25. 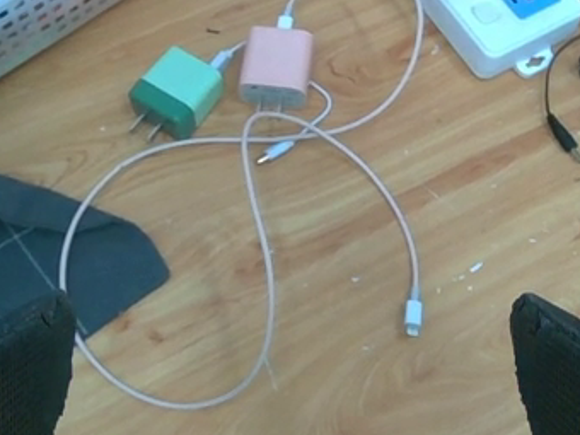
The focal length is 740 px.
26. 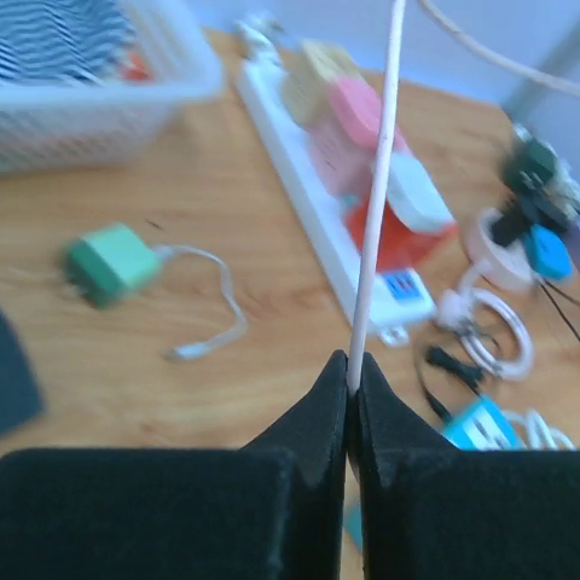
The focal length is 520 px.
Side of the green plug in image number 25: left.
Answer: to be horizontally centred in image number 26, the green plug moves right.
